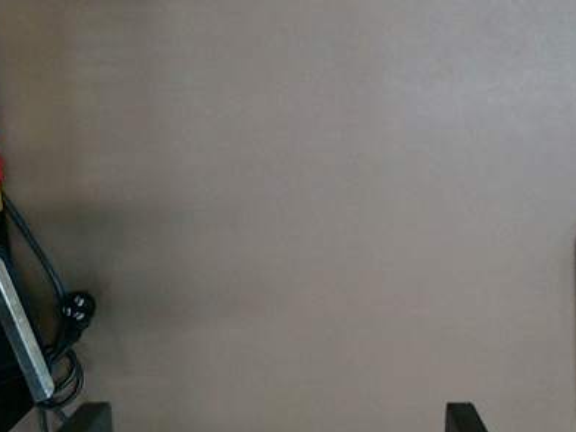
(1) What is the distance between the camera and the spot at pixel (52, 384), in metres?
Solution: Approx. 0.595 metres
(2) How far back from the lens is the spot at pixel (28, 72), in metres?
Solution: Approx. 0.583 metres
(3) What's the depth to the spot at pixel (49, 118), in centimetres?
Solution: Approx. 59.1 centimetres
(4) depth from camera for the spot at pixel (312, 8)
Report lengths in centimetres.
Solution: Approx. 56.4 centimetres
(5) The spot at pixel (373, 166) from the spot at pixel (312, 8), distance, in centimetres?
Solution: Approx. 17.1 centimetres
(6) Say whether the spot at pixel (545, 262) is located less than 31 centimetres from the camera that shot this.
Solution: No
